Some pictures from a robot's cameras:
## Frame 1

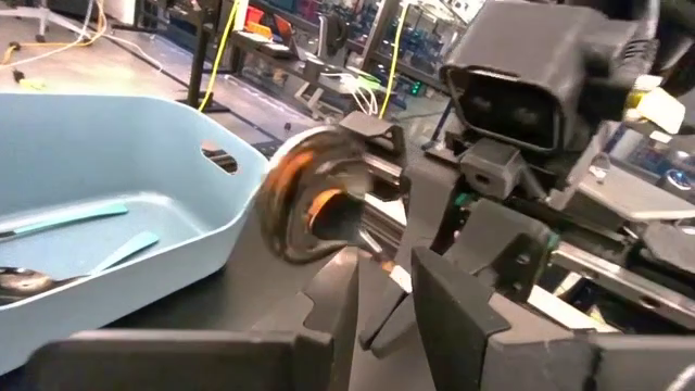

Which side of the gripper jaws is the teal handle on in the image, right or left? Left
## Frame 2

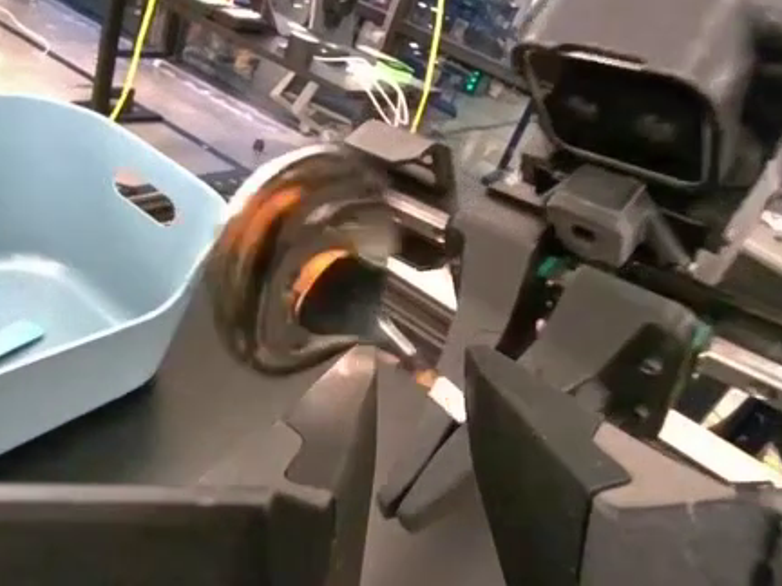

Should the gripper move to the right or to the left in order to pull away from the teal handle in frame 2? Right
